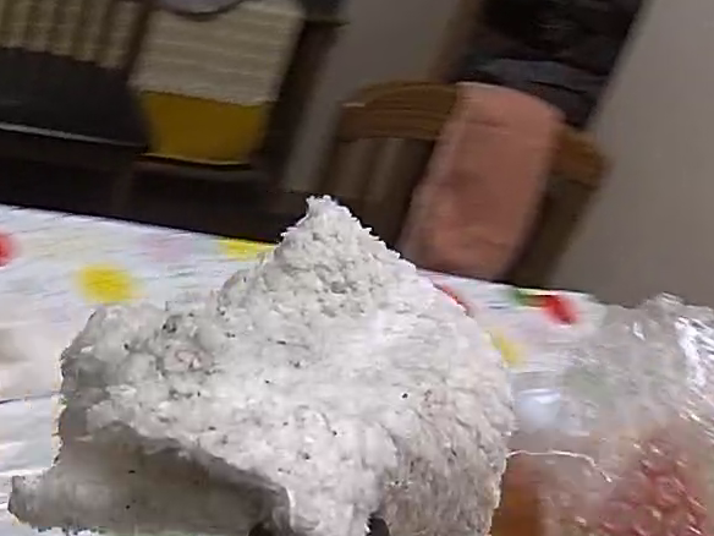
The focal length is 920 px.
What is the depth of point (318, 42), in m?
2.13
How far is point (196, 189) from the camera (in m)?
2.27
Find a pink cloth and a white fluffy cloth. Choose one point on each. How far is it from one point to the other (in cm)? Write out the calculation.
Pink cloth: at (484, 184), depth ≈ 124.3 cm
White fluffy cloth: at (328, 388), depth ≈ 13.7 cm
Difference in the image plane ≈ 30.7 cm
Depth difference = 124.3 − 13.7 = 110.6 cm
Distance = √(difference in the image plane² + depth difference²) = √(30.7² + 110.6²) = 114.8 cm
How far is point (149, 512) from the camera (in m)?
0.13
